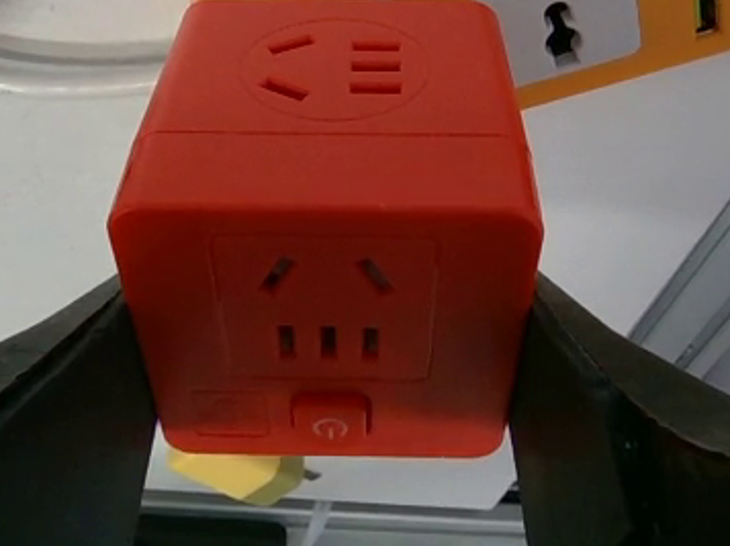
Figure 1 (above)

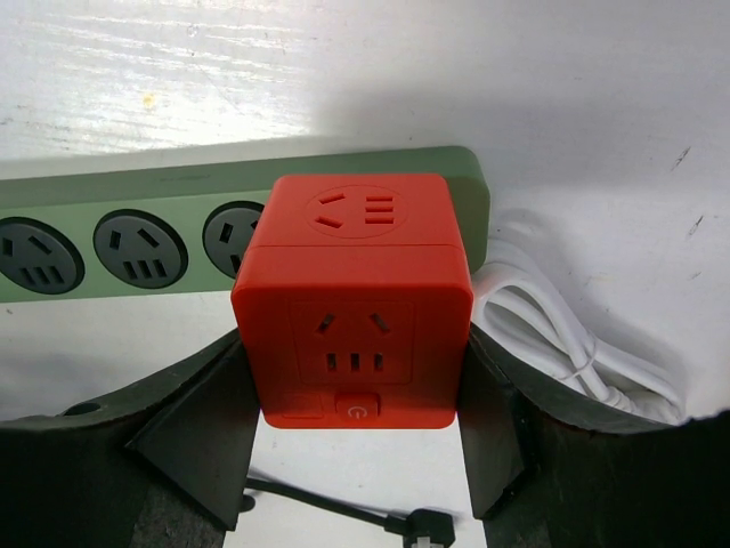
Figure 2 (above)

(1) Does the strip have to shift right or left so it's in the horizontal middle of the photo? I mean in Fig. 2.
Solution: right
